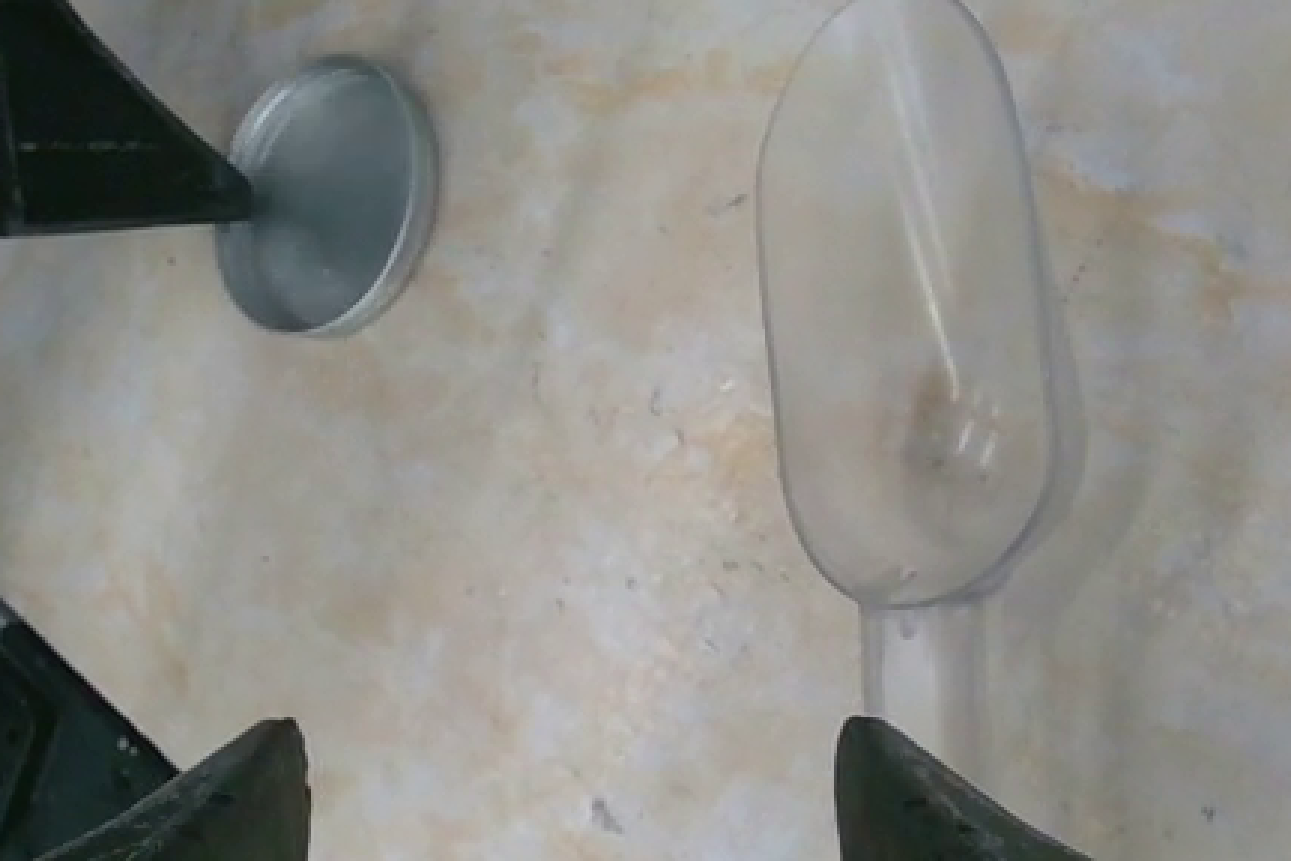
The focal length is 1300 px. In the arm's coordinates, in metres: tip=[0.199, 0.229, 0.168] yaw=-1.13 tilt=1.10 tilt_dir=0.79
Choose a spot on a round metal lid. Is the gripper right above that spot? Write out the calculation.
Round metal lid: at (339, 153)
Going straight down, the gripper lands at: (986, 737)
Error right in the image ≈ -0.187 m
Error up in the image ≈ 0.172 m
Image right, in the arm's axes = (cos(yaw), sin(yaw)) = (cos(-1.13), sin(-1.13)) = (0.427, -0.904)
Image up, in the arm's axes = (-sin(yaw), cos(yaw)) = (0.904, 0.427)
Move = error right × image right + error up × image up = -0.187 × (0.427, -0.904) + 0.172 × (0.904, 0.427) = (0.076, 0.242) m
Target = tip + move = (0.199, 0.229) + (0.076, 0.242) = (0.275, 0.471) m
Distance to move = √(0.076² + 0.242²) = 0.254 m
Lined up (within 0.02 m)? 0.254 ≥ 0.02, so no
